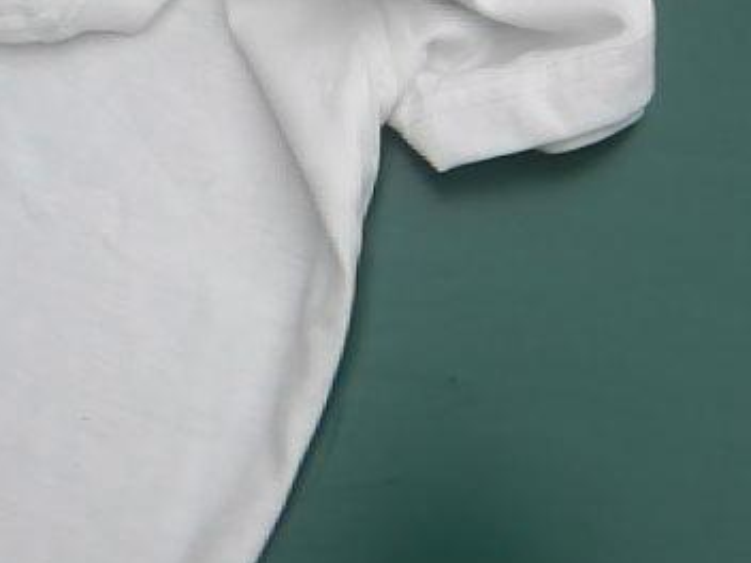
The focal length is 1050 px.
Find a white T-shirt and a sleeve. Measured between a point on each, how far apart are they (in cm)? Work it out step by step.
White T-shirt: at (73, 199), depth ≈ 32.0 cm
Sleeve: at (506, 62), depth ≈ 30.9 cm
Difference in the image plane ≈ 13.6 cm
Depth difference = 32.0 - 30.9 = 1.1 cm
Distance = √(difference in the image plane² + depth difference²) = √(13.6² + 1.1²) = 13.6 cm
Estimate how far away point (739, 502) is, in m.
0.322
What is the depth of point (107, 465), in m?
0.319
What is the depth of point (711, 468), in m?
0.322
